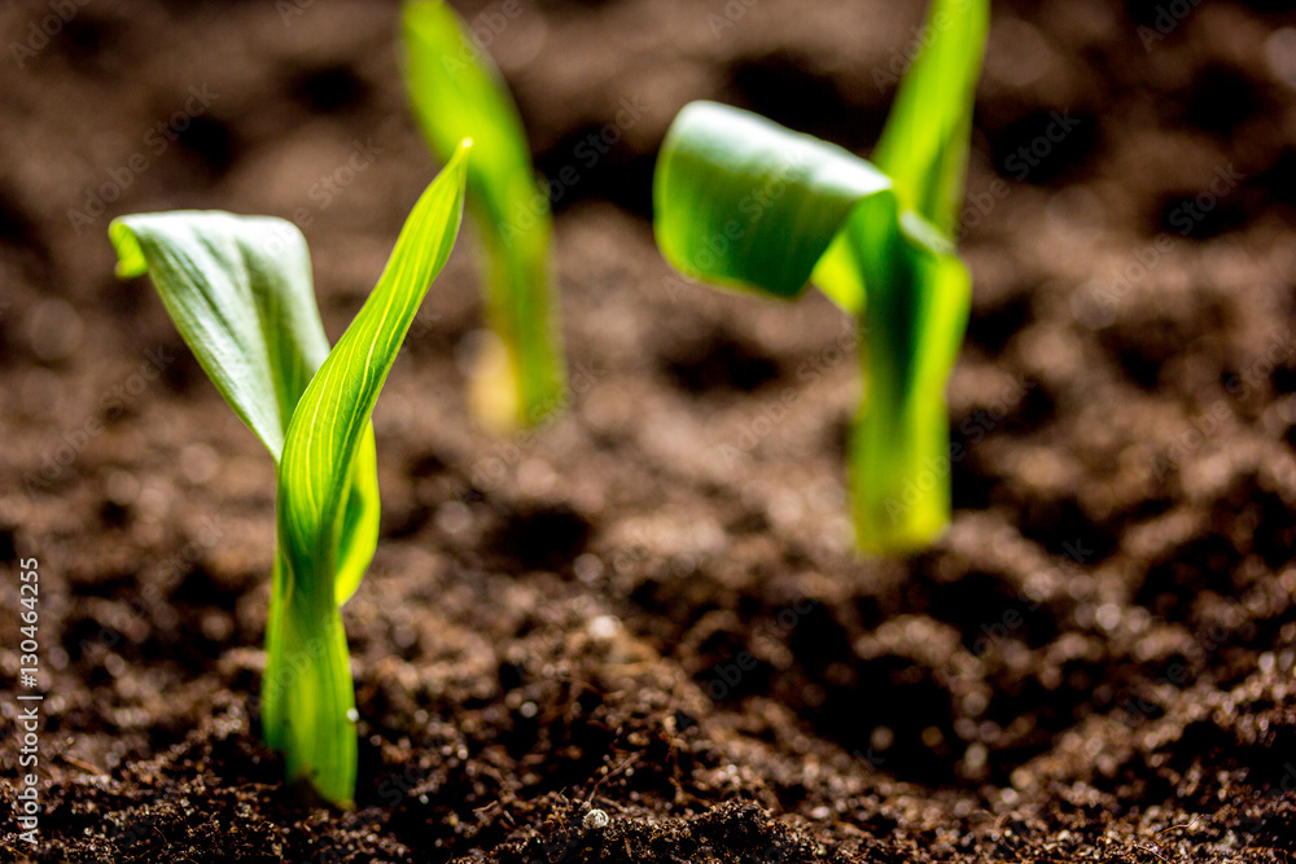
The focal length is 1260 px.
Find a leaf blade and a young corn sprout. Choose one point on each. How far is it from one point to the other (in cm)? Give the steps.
Leaf blade: at (325, 500), depth ≈ 13.8 cm
Young corn sprout: at (301, 426), depth ≈ 13.3 cm
Gap in the image plane ≈ 0.8 cm
Depth gap = 13.8 − 13.3 = 0.5 cm
Straight-line distance = √(gap in the image plane² + depth gap²) = √(0.8² + 0.5²) = 0.9 cm
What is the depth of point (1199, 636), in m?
0.180
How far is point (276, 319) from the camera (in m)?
0.143
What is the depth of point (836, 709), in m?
0.183
